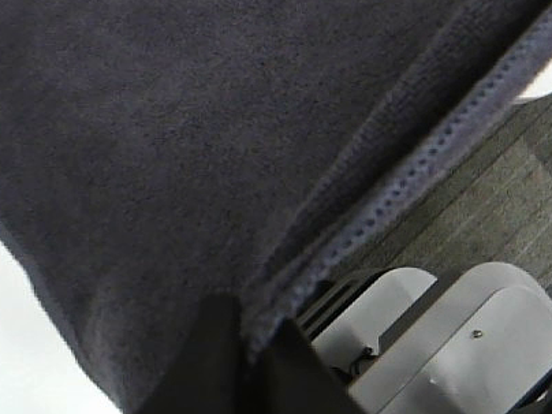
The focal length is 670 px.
<question>need distance the spot at x=462, y=205 to the spot at x=331, y=391
Report lengths in metres.</question>
<answer>Around 1.27 m, point to point.</answer>
<question>What's the length of the vector from the spot at x=253, y=362 to the spot at x=500, y=198, in metres?</question>
<answer>It's about 1.31 m.</answer>
<question>Report the point-to-point distance between the spot at x=476, y=174 and the spot at x=500, y=243. Report lengths in metres.</question>
<answer>0.14 m or so.</answer>
<question>Is the spot at x=331, y=391 more in the foreground than the spot at x=462, y=205?</question>
<answer>yes</answer>
<question>I need to know: is the spot at x=500, y=198 nearer the camera than the spot at x=7, y=325 is?</question>
<answer>no</answer>
